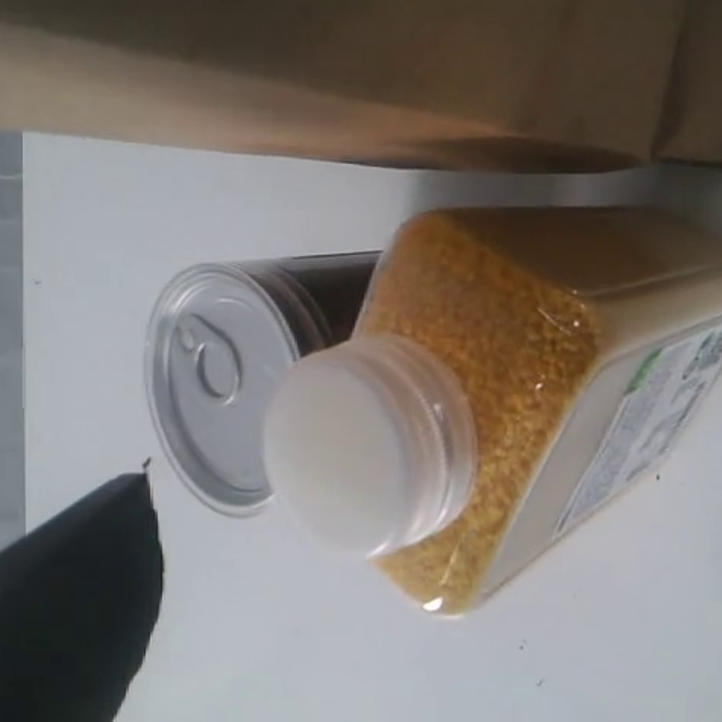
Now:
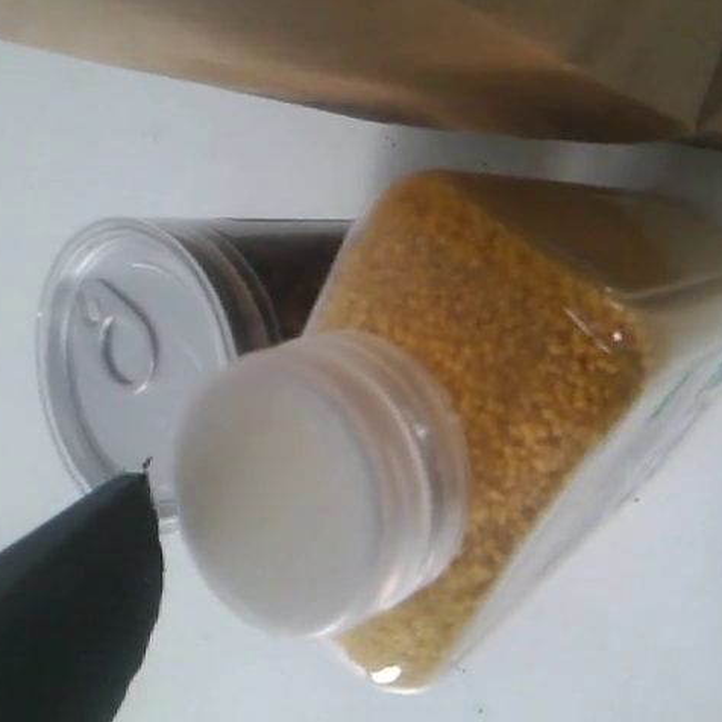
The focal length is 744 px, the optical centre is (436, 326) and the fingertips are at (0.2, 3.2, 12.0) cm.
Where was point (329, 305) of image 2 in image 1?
[368, 317]
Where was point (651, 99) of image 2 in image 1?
[596, 141]
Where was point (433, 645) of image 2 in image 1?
[465, 575]
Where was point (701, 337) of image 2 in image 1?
[655, 324]
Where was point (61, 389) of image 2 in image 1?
[165, 403]
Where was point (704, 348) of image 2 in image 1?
[662, 331]
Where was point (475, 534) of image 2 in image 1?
[488, 484]
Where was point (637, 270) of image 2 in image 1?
[600, 273]
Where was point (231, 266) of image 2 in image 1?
[294, 295]
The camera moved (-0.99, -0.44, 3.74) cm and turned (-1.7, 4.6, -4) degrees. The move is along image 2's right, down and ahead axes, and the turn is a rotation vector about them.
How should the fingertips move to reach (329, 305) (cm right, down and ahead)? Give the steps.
In image 1: (368, 317)
Lens distortion: small
Without the rotation = (368, 317) rotated by (1.7, -4.6, 4) degrees = (309, 288)
Parallax in x = 309 - 329 = -20 px
Pixels from centre = 309 - 436 = -127 px
Depth = (focal length × move right - pixels from centre × move ahead) / parallax = (744 × (-0.99) - (-127) × 3.74) / (-20) = (-736.56 - (-474.98)) / (-20) = -261.58 / (-20) = 13.1 cm
Right of the camera = (x - centre x) × depth / focal length = (329 - 436) × 13.1 / 744 = -1.9 cm
Down from the camera = (y - centre y) × depth / focal length = (305 - 326) × 13.1 / 744 = -0.4 cm
From the fingertips = (right, down, depth) - fingertips = (-1.9, -0.4, 13.1) - (0.2, 3.2, 12.0) = (-2.1, -3.6, 1.1) cm
If I closed now, would that point be between the fingertips? no
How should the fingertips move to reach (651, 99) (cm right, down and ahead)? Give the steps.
In image 1: (596, 141)
Lens distortion: small
Without the rotation = (596, 141) rotated by (1.7, -4.6, 4) degrees = (549, 130)
Parallax in x = 549 - 651 = -102 px
Pixels from centre = 549 - 436 = 113 px
Depth = (focal length × move right - pixels from centre × move ahead) / parallax = (744 × (-0.99) - 113 × 3.74) / (-102) = (-736.56 - 422.62) / (-102) = -1159.18 / (-102) = 11.4 cm
Right of the camera = (x - centre x) × depth / focal length = (651 - 436) × 11.4 / 744 = 3.3 cm
Down from the camera = (y - centre y) × depth / focal length = (99 - 326) × 11.4 / 744 = -3.5 cm
From the fingertips = (right, down, depth) - fingertips = (3.3, -3.5, 11.4) - (0.2, 3.2, 12.0) = (3.1, -6.7, -0.6) cm
If I closed now, would that point be between the fingertips? no
